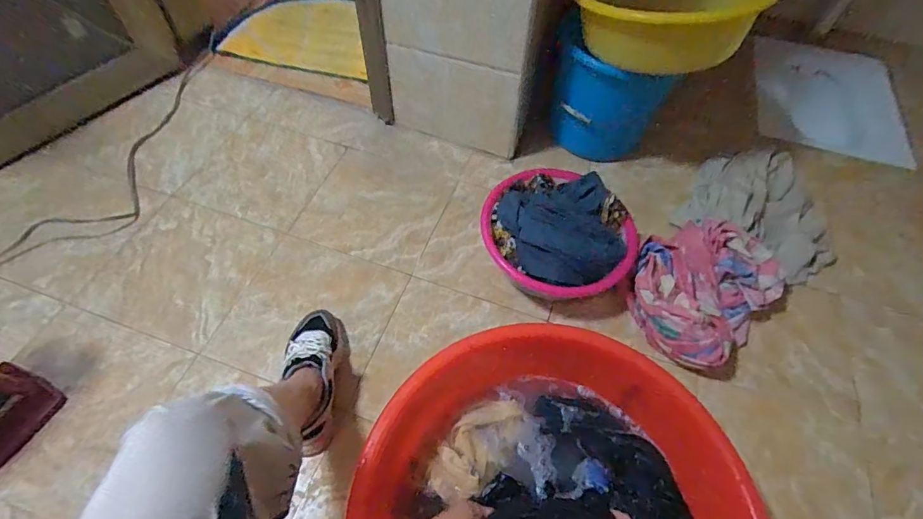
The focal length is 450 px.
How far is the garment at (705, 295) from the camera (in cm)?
90.5
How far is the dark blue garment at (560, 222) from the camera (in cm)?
89.7
